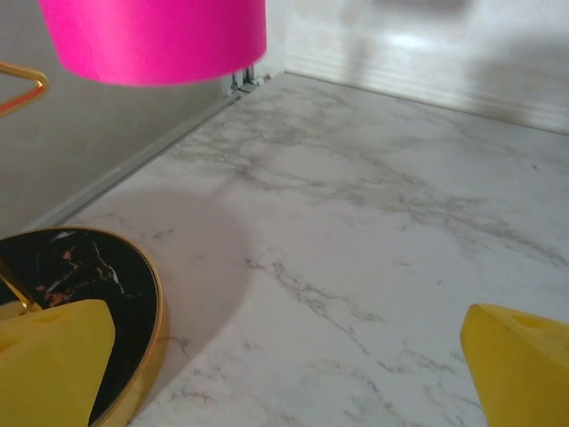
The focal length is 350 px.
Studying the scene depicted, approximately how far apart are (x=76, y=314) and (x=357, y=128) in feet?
1.16

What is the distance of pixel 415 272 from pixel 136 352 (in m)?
0.18

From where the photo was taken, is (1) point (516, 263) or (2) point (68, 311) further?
(1) point (516, 263)

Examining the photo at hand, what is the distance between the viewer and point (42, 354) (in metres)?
0.07

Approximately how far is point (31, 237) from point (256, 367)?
0.17m

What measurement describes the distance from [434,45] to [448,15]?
0.03 metres

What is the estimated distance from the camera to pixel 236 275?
0.767 ft

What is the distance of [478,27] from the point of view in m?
0.38

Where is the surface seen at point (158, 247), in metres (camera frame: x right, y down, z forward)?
(-0.090, 0.026, 0.250)

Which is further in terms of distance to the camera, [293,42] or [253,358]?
[293,42]

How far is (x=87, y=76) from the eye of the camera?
119 mm

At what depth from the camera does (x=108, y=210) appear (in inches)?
10.91

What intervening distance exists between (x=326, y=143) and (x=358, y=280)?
17.5cm

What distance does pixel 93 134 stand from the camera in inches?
13.65

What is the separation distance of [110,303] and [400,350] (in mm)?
165

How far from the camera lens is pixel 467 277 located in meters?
0.24

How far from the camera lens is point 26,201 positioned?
0.30 m

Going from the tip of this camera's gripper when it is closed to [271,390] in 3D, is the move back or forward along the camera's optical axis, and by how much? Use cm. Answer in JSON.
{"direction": "forward", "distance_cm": 8.4}

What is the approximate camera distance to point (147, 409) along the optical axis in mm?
171

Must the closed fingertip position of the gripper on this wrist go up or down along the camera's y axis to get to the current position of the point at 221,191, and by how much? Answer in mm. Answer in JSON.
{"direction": "up", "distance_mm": 47}

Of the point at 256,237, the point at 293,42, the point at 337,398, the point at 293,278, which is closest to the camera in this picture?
the point at 337,398

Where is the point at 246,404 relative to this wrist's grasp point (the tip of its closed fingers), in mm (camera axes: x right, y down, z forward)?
(-19, 67, 79)

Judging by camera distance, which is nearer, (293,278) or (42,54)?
(293,278)

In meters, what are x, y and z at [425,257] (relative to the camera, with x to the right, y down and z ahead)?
(0.103, 0.033, 0.250)

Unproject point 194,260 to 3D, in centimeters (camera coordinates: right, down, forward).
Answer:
(-6.2, 3.4, 24.2)

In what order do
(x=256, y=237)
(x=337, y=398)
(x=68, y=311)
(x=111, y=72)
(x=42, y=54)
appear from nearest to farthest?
(x=68, y=311) < (x=111, y=72) < (x=337, y=398) < (x=256, y=237) < (x=42, y=54)

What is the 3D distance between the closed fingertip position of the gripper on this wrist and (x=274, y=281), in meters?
0.14
